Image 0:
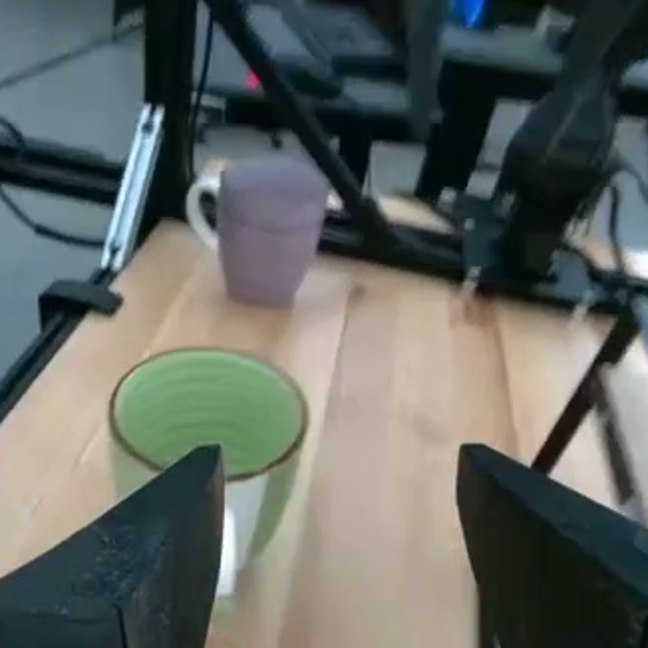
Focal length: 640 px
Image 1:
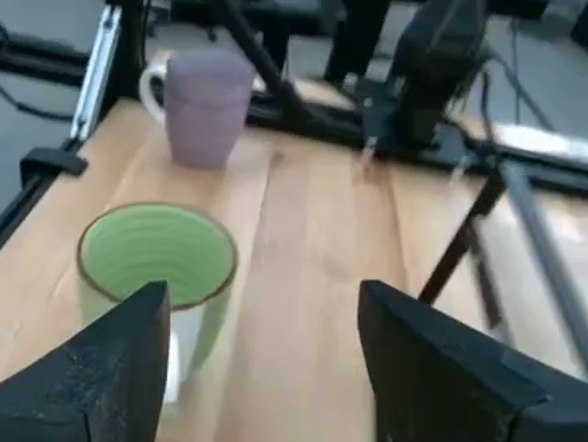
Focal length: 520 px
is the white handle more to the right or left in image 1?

left

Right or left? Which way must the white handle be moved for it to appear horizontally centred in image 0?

right

